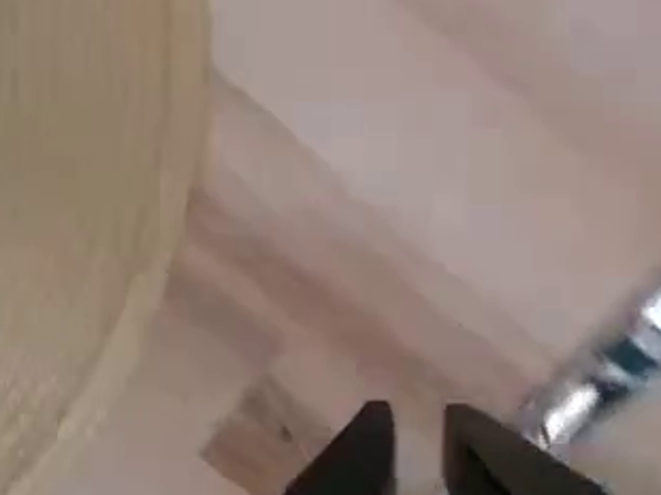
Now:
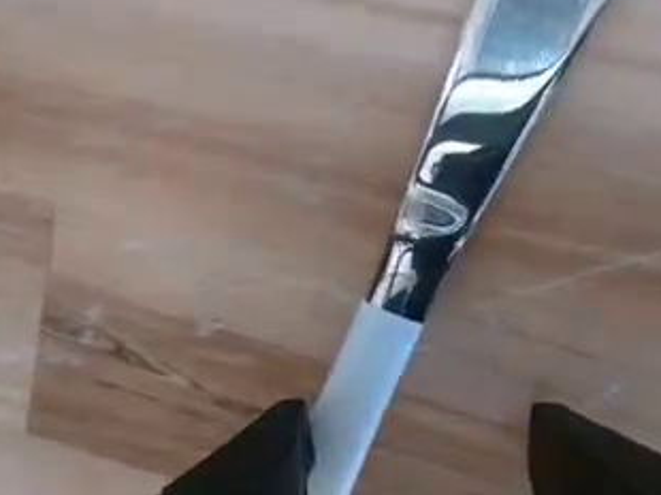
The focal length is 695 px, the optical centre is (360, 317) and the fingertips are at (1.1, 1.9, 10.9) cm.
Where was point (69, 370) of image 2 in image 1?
[245, 431]
